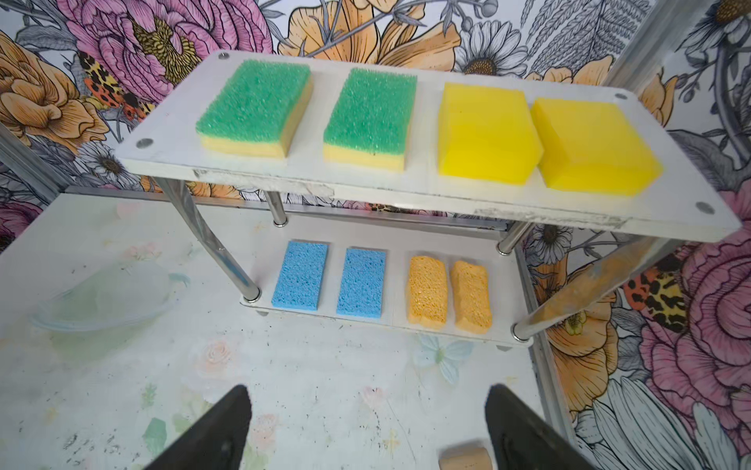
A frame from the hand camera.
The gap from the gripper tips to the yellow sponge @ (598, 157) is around 229 mm.
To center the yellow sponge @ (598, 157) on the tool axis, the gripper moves 173 mm right and 56 mm up.
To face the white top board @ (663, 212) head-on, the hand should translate 230 mm right and 20 mm up.
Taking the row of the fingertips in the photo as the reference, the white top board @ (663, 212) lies above it.
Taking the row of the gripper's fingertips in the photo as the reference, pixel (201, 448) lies below it.
